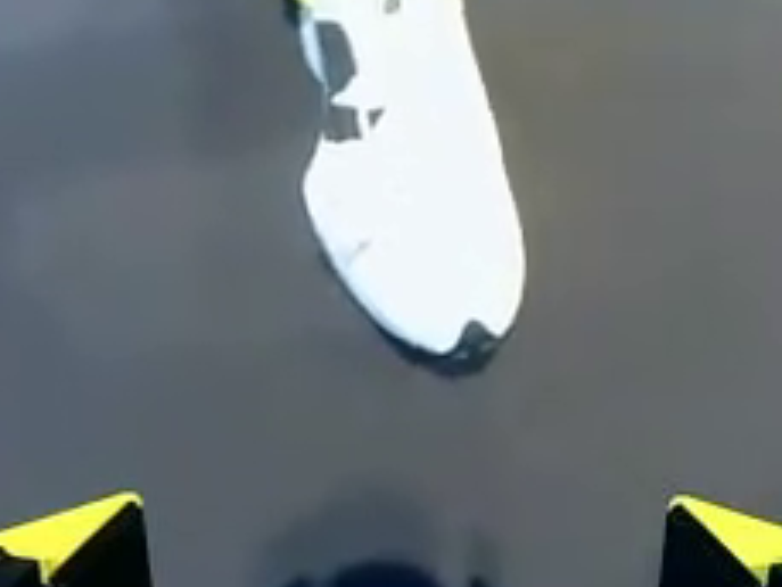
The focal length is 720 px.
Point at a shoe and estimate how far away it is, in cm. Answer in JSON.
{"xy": [404, 185], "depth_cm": 36.5}
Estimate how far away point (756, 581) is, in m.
0.09
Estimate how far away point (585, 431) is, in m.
0.39
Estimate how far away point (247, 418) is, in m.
0.39
